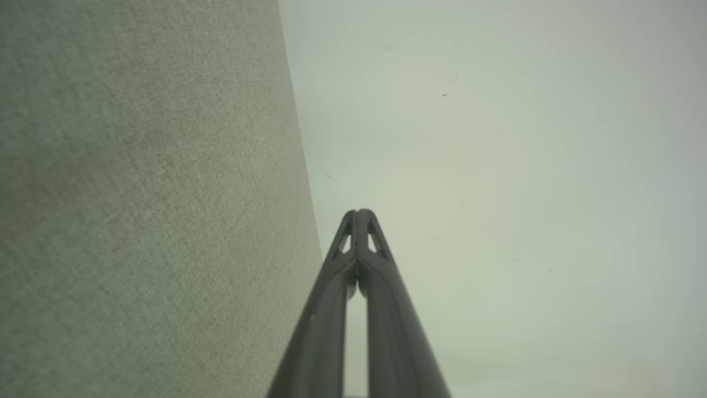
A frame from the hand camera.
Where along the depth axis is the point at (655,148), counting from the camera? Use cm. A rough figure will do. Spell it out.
Forty-six centimetres.

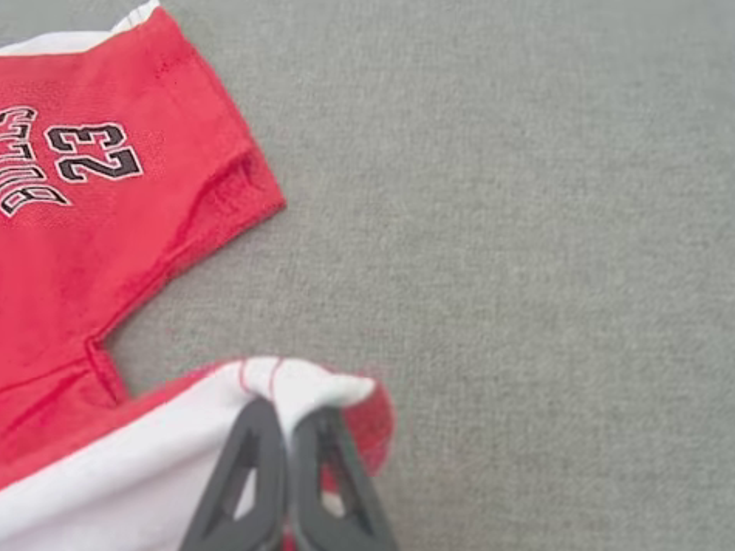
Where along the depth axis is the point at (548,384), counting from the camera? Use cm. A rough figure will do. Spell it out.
Twenty-five centimetres.

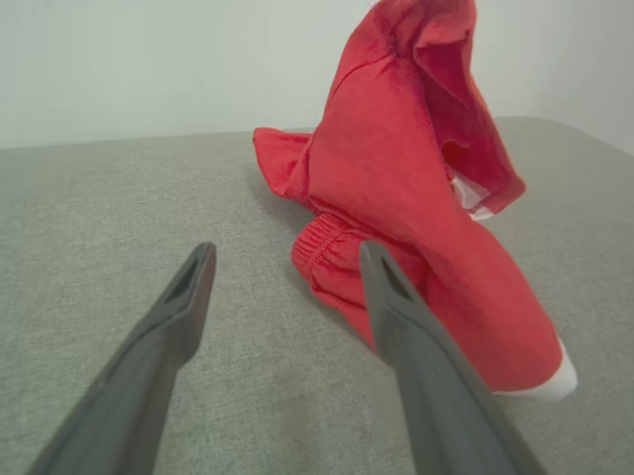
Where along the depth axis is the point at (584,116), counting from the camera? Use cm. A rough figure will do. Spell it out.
Eighty-nine centimetres.

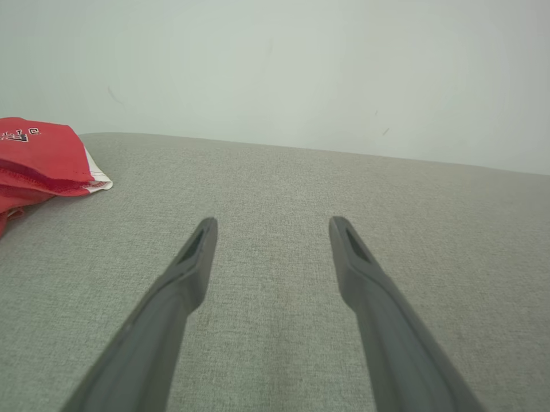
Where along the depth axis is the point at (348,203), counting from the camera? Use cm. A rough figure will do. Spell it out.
Thirty-one centimetres.

